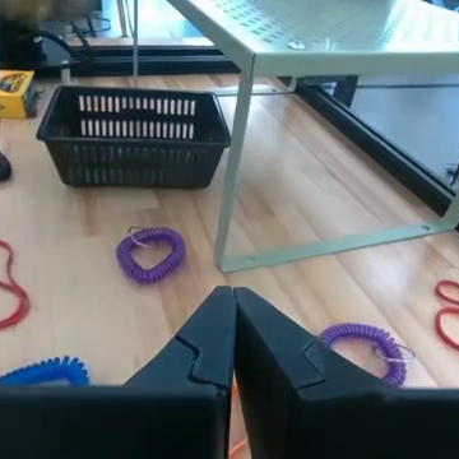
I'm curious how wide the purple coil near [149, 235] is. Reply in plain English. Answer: Side to side, the width of the purple coil near [149, 235] is about 4.9 centimetres.
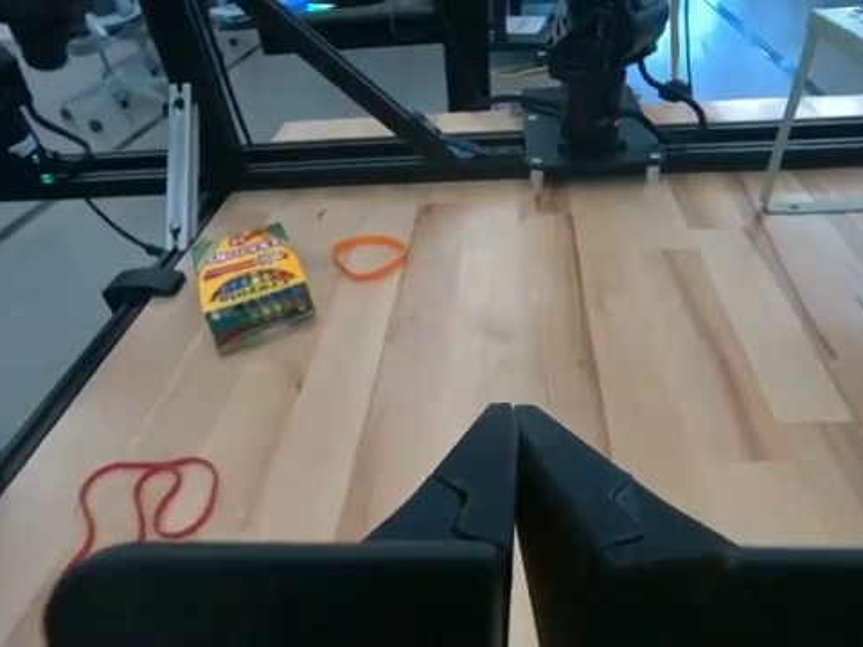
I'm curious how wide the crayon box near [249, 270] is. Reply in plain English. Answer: Side to side, the width of the crayon box near [249, 270] is about 7.2 centimetres.
